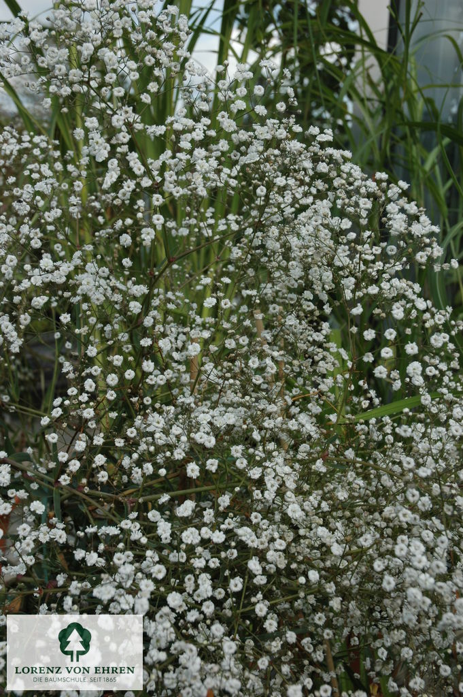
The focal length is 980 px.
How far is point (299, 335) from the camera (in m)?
0.826
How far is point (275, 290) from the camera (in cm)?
84.1
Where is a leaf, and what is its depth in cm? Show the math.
Pixel: (391, 408)
Opposite edges: (343, 423), (438, 394)
Span in pixels = √((438 - 343)² + (423 - 394)²) = 99 px
Physical span ≈ 8.0 cm
Distance = focal length × physical span / span in pixels = 980 × 8.0 / 99 = 79.2 cm
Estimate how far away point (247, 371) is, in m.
0.774
